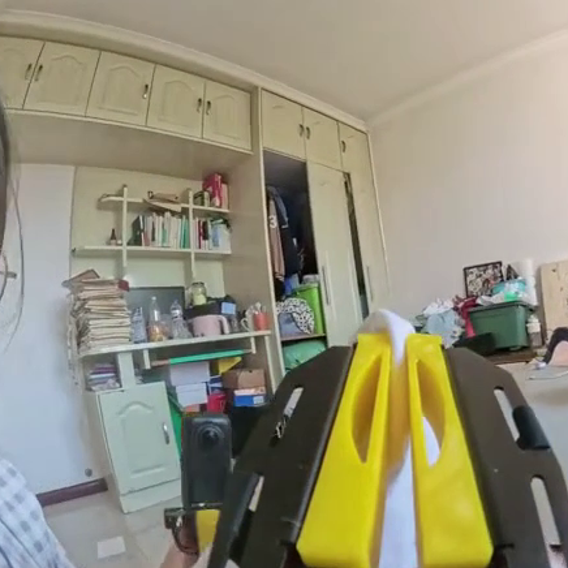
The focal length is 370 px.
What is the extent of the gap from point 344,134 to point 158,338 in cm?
300.6

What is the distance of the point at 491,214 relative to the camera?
312.1cm

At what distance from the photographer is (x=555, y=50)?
2.59m

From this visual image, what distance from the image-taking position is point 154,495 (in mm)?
2255

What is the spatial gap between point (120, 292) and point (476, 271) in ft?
10.04

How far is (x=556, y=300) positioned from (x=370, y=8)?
9.954ft

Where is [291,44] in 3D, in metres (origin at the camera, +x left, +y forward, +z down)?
(0.067, 3.217, -2.263)

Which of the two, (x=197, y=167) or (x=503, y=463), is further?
(x=197, y=167)

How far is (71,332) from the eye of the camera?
8.606 feet

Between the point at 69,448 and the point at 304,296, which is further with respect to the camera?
the point at 304,296

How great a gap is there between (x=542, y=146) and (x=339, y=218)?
2.13m

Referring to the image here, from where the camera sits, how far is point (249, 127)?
3542 mm

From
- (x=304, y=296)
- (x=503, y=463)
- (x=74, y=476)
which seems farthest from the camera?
(x=304, y=296)

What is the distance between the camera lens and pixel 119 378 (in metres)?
2.48

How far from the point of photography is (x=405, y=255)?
3.87 m

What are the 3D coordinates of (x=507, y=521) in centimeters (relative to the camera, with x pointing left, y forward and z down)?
(-3.8, 4.9, 4.3)

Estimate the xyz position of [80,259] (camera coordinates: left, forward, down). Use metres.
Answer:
(1.770, 3.052, -0.248)

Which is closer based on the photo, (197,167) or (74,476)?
(74,476)

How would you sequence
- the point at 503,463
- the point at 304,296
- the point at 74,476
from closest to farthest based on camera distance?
the point at 503,463
the point at 74,476
the point at 304,296

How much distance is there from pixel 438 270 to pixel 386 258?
0.68m

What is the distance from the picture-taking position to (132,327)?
2.66m

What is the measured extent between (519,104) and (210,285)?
3457 mm

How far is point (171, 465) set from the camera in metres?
2.39
